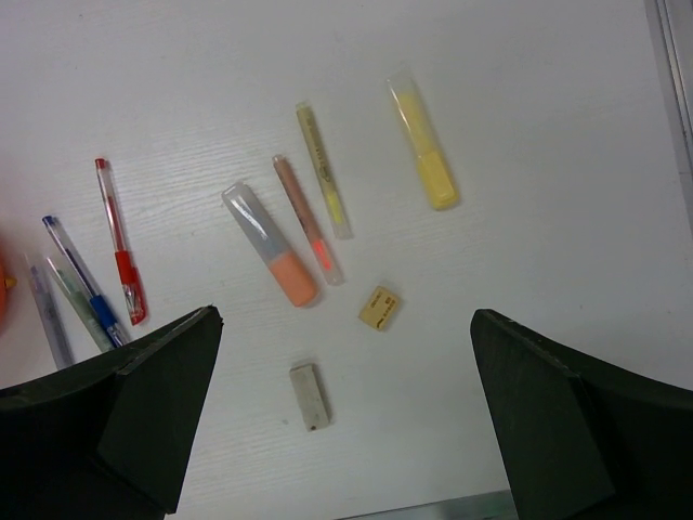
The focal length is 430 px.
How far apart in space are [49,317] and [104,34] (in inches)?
10.09

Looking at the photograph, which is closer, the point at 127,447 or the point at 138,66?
the point at 127,447

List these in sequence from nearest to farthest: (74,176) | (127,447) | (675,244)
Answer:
(127,447)
(675,244)
(74,176)

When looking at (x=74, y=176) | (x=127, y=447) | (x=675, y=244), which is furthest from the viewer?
(x=74, y=176)

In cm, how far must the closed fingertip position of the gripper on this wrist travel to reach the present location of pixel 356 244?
21.8

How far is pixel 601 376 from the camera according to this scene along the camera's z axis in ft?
0.273

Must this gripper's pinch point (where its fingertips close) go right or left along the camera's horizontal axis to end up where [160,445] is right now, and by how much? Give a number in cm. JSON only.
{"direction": "left", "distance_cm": 4.5}

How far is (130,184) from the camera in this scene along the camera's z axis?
14.70 inches

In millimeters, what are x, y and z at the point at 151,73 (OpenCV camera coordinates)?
(-169, -163, 372)

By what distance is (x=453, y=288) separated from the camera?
0.361 meters

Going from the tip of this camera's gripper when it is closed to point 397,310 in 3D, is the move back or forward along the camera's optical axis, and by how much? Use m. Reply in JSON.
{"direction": "forward", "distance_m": 0.214}

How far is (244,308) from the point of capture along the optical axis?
36.9cm

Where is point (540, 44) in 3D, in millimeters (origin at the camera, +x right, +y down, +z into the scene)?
(168, -180, 357)

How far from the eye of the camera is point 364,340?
14.37 inches

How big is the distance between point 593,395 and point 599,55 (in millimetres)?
381

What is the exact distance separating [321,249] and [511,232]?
161 millimetres

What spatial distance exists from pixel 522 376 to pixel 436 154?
270 mm

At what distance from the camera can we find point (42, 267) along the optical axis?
377 millimetres

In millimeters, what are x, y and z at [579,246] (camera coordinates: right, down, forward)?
(199, -10, 356)

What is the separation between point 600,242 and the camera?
1.166ft

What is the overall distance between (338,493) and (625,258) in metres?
0.316

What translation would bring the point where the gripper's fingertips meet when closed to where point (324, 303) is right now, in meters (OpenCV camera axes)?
(-0.016, 0.018, 0.217)

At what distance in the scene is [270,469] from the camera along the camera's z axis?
0.370 m

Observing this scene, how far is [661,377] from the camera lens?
354 millimetres

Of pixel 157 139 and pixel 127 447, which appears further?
pixel 157 139

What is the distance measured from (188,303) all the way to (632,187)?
0.391 metres

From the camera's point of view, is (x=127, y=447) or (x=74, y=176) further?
(x=74, y=176)
